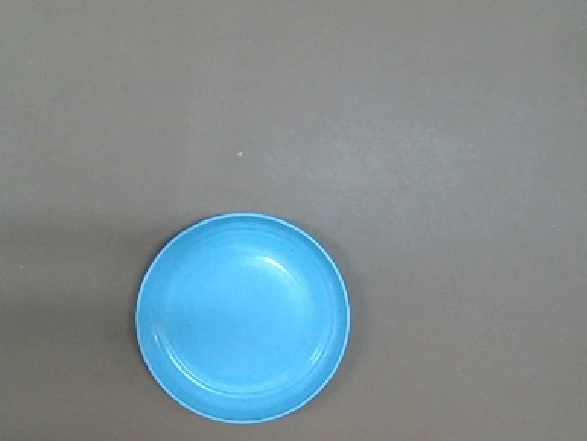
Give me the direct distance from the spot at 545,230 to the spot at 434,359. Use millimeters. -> 168 mm
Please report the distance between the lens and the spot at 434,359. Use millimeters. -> 576 mm
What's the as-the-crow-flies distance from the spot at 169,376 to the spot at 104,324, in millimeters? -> 81 mm
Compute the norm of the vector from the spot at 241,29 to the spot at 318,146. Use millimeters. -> 130 mm
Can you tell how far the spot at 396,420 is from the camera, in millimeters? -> 577 mm
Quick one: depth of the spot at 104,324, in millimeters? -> 560 mm
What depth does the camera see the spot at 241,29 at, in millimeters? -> 556 mm
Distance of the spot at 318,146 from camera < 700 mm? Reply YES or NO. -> YES
